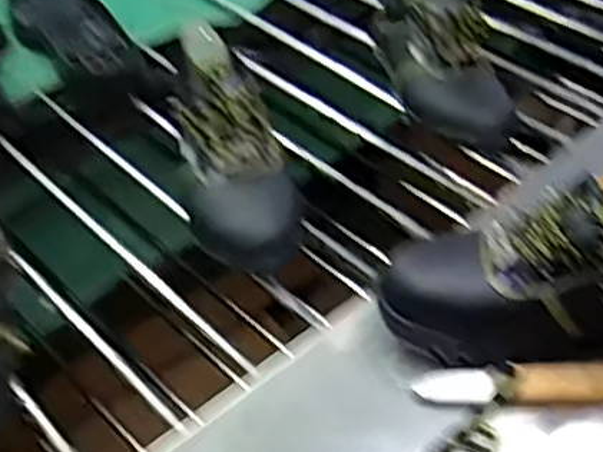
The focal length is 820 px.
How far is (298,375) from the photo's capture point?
22.34 inches

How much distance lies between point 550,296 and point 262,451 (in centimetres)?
21.9

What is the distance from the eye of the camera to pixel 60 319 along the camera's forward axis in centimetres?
68.9

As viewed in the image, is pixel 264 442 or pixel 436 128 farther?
pixel 436 128

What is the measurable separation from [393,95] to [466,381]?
425 millimetres

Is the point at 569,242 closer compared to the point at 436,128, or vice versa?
the point at 569,242

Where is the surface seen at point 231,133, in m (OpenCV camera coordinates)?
(-0.058, -0.079, 0.717)

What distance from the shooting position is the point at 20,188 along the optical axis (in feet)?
3.143

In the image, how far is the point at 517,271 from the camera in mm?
543

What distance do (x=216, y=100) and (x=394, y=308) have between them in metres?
0.259

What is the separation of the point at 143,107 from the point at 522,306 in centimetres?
51.4

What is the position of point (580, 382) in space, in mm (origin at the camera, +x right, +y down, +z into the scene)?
(194, 108, 549)

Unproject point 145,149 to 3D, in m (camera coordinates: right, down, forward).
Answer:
(-0.166, -0.082, 0.910)

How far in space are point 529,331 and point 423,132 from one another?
1.071 ft

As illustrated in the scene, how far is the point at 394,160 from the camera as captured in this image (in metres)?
0.850

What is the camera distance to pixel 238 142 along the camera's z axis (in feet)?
2.345

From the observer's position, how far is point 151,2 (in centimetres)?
113.9

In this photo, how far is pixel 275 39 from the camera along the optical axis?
1016 millimetres

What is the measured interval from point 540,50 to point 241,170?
491 millimetres

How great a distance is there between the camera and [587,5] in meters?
1.085
